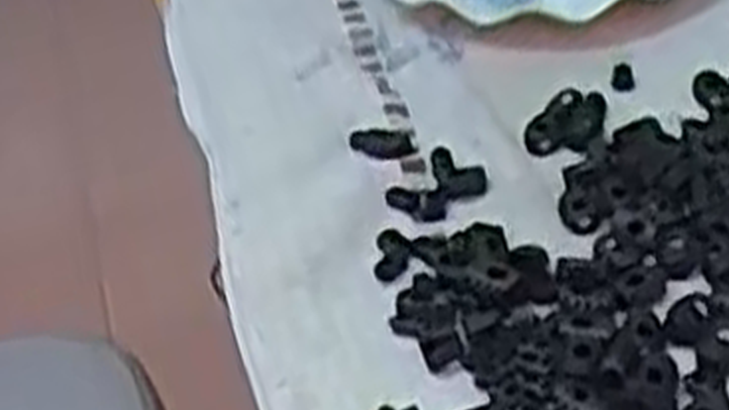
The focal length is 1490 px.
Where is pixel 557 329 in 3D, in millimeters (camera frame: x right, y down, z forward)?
(70, 45, 536)

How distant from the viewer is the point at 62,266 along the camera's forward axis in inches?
51.30

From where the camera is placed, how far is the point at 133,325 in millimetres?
1363

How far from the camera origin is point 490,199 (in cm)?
60.5

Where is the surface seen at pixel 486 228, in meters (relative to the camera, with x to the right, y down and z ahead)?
(0.048, 0.009, 0.588)

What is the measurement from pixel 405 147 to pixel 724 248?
0.14m

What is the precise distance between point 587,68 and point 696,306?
0.533 ft

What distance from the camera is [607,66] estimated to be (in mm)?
672

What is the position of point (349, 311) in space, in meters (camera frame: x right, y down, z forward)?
(-0.005, 0.039, 0.552)

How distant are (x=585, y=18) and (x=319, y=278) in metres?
0.22

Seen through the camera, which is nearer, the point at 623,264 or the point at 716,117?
the point at 623,264

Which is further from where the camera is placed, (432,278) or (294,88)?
(294,88)

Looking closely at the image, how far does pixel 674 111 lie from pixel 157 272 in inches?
29.49

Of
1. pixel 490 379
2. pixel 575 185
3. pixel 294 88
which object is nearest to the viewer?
pixel 490 379

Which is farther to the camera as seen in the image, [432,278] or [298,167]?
[298,167]

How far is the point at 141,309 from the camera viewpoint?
1.33 meters

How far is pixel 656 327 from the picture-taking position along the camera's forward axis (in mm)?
534

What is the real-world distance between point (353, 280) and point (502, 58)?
0.17 metres

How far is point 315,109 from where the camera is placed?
0.65 meters

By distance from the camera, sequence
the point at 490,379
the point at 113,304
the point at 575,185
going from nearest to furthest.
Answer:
1. the point at 490,379
2. the point at 575,185
3. the point at 113,304

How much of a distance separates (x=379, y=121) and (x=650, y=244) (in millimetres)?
139

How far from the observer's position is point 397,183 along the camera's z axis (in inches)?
24.40

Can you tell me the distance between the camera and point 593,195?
0.59 meters
